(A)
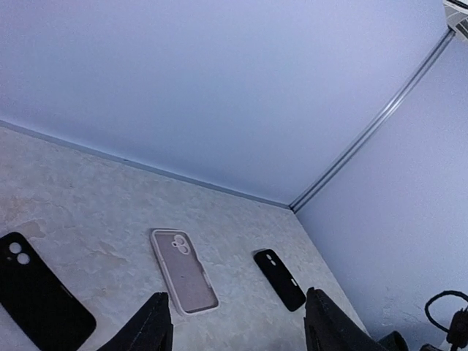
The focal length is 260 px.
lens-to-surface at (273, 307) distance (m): 0.455
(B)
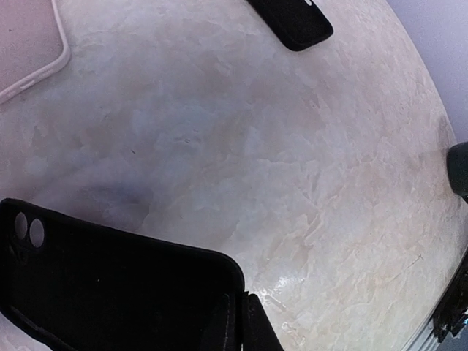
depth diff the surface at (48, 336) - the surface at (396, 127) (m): -0.166
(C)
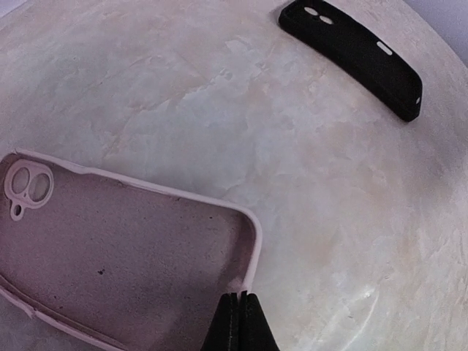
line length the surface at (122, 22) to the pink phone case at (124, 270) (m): 0.179
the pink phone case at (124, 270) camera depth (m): 0.103
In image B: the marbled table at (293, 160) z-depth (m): 0.199
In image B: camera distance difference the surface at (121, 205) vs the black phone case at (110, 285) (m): 0.047
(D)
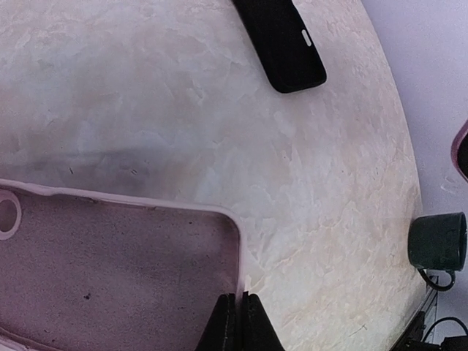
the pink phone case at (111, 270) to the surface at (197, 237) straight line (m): 0.043
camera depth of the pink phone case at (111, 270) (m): 0.100
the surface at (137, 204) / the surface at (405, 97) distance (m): 0.525
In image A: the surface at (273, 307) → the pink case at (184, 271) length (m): 0.201
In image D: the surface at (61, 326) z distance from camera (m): 0.090
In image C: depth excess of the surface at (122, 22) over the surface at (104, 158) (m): 0.038
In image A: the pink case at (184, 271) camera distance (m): 0.383
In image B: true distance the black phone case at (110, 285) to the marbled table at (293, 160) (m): 0.154
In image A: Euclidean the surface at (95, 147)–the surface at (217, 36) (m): 0.322
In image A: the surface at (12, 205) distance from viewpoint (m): 0.253
